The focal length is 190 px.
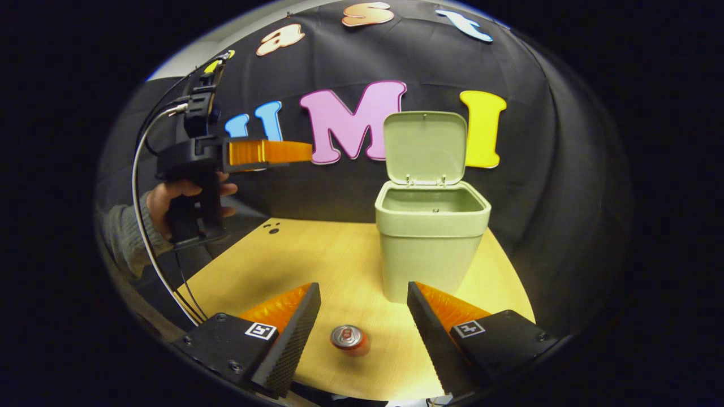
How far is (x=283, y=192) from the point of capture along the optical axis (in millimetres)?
742

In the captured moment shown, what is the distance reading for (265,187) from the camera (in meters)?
0.74

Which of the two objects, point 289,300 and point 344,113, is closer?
point 289,300

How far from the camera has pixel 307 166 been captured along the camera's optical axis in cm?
63.7

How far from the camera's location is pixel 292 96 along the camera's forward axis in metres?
0.48

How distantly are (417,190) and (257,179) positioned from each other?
2.238 feet

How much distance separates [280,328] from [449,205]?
1.544 feet

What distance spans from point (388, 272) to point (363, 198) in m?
0.40

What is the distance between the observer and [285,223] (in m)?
0.85

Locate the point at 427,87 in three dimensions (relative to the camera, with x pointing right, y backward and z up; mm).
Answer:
(197, -394, 413)

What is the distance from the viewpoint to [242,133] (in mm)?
542

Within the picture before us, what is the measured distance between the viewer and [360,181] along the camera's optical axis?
634 millimetres

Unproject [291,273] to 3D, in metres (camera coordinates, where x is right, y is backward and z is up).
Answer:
(-0.225, -0.518, -0.229)

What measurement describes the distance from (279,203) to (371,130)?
55.0cm

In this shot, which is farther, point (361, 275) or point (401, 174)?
point (361, 275)

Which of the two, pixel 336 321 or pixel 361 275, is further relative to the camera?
pixel 361 275

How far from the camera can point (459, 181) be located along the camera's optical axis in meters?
0.40

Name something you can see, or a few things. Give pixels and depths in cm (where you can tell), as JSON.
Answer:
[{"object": "wooden table", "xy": [317, 254], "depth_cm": 60.6}, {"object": "black cloth wall", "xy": [537, 198]}, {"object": "white cable", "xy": [143, 233]}, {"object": "pale green bin", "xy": [432, 243], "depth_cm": 27.3}, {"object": "red pop can", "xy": [349, 339], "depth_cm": 21.6}]
